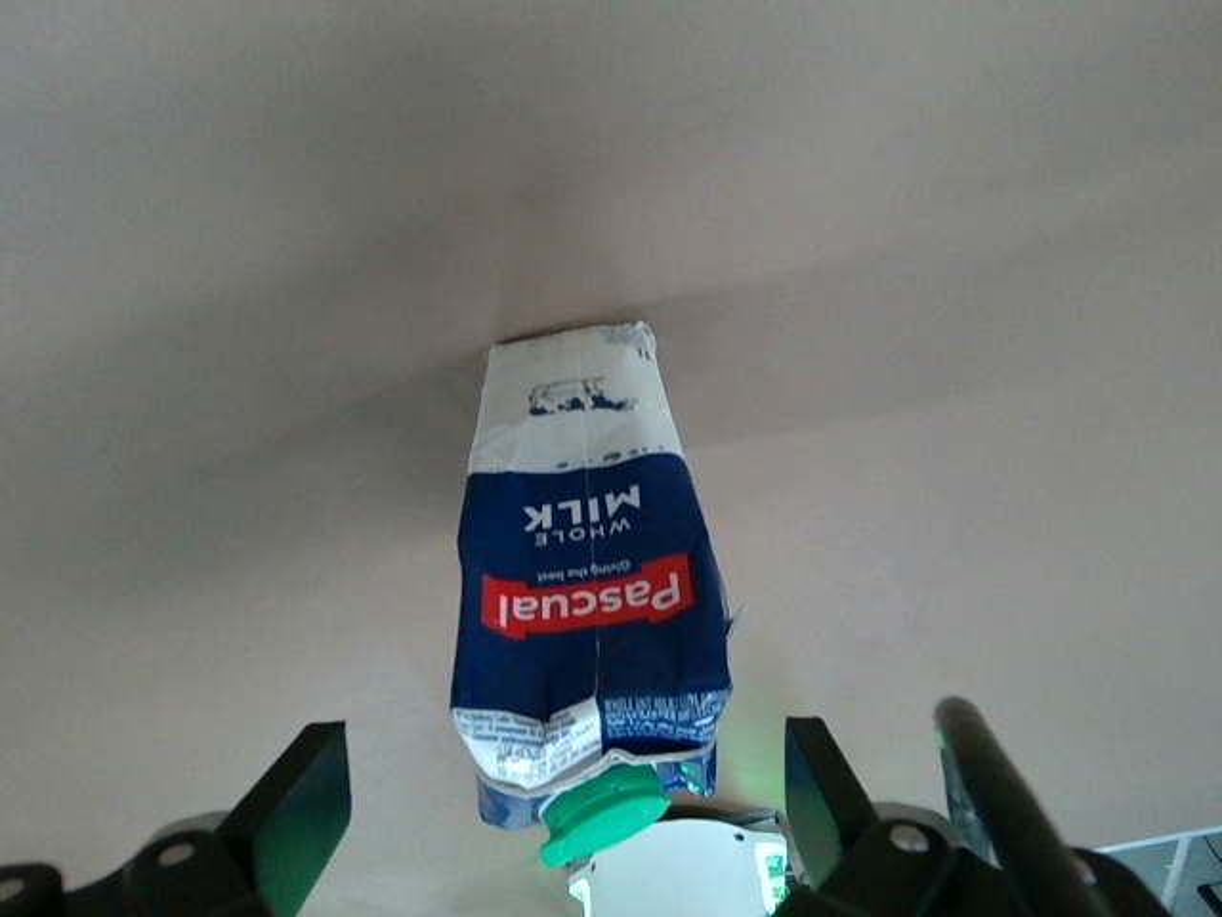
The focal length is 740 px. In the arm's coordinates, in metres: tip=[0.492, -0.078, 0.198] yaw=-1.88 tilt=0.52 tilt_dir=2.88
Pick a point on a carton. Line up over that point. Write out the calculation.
Carton: at (589, 614)
Where the gripper would land: (567, 685)
Gap right in the picture: about 0.005 m
Gap up in the picture: about 0.004 m
Picture right, in the arm's axes = (cos(yaw), sin(yaw)) = (cos(-1.88), sin(-1.88)) = (-0.304, -0.953)
Picture up, in the arm's axes = (-sin(yaw), cos(yaw)) = (0.953, -0.304)
Move = gap right * picture right + gap up * picture up = 0.005 * (-0.304, -0.953) + 0.004 * (0.953, -0.304) = (0.002, -0.006) m
New position = tip + move = (0.492, -0.078) + (0.002, -0.006) = (0.494, -0.084) m
Length of the move = sqrt(0.002^2 + (-0.006)^2) = 0.006 m
Lined up to begin with (within 0.02 m)? 0.006 < 0.02, so yes
